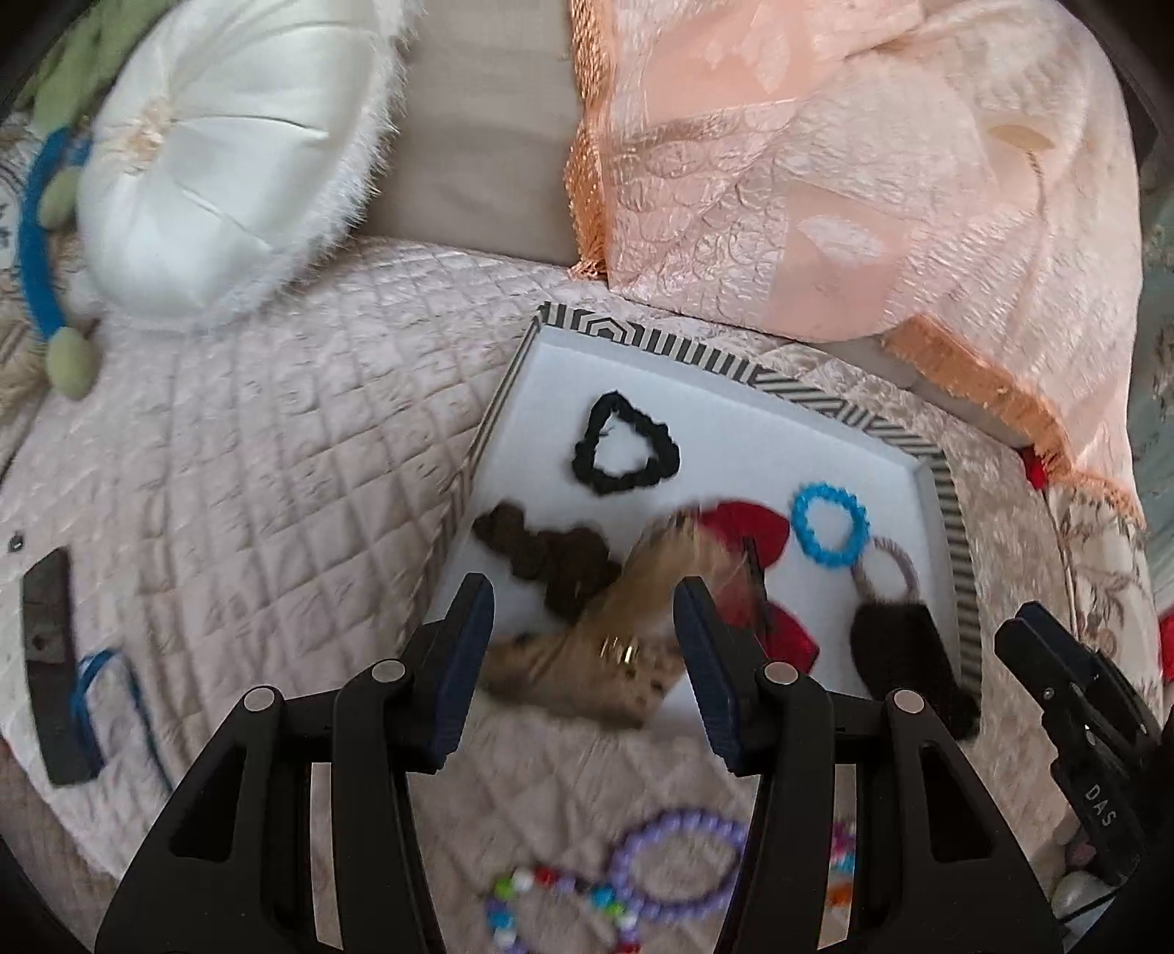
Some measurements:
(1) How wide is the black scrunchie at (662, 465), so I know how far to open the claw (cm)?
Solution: Around 5.0 cm
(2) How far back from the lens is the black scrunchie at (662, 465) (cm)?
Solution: Around 25.5 cm
